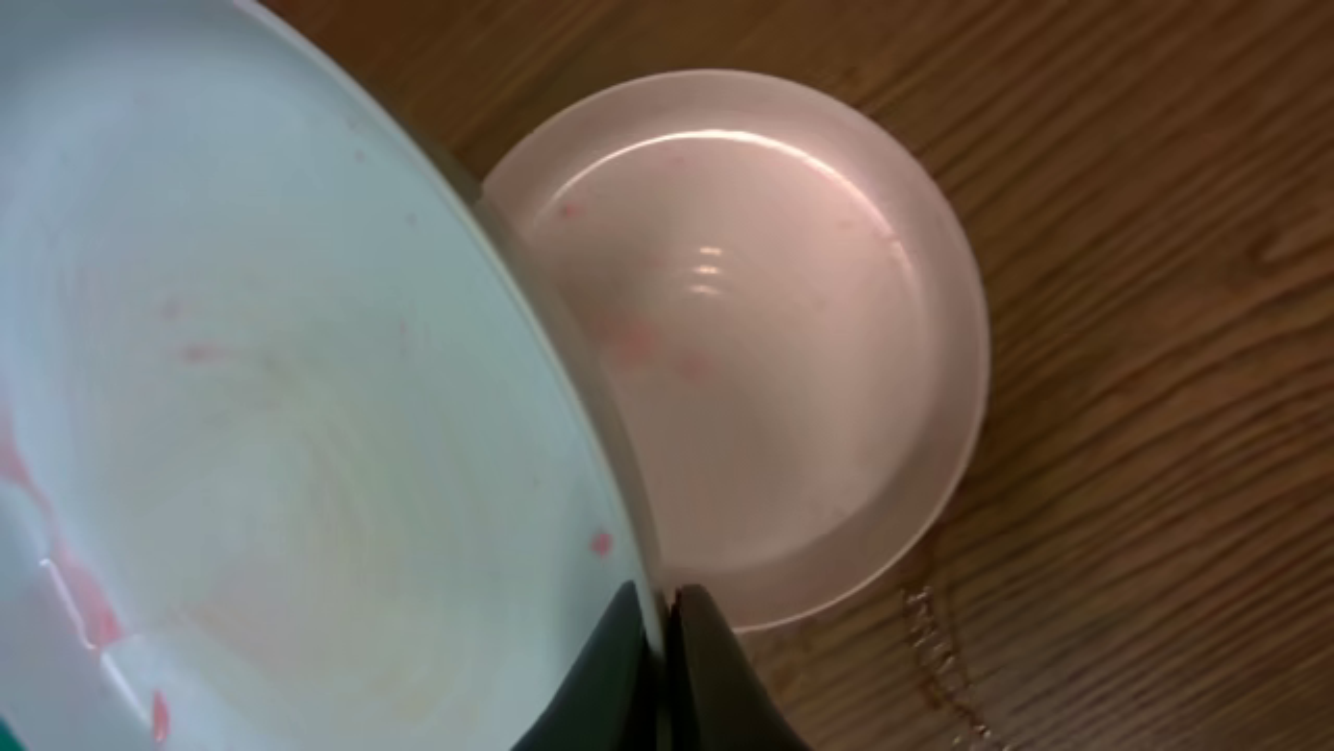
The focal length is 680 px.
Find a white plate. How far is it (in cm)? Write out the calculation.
Location: (738, 230)
Opposite edges: (659, 77), (888, 564)
Span in pixels = sqrt((888 - 659)^2 + (564 - 77)^2) = 538 px
Real span: about 18.0 cm
Distance = focal length * real span / span in pixels = 680 * 18.0 / 538 = 22.8 cm
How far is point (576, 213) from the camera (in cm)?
24.9
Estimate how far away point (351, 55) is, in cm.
27.7
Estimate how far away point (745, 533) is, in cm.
24.5
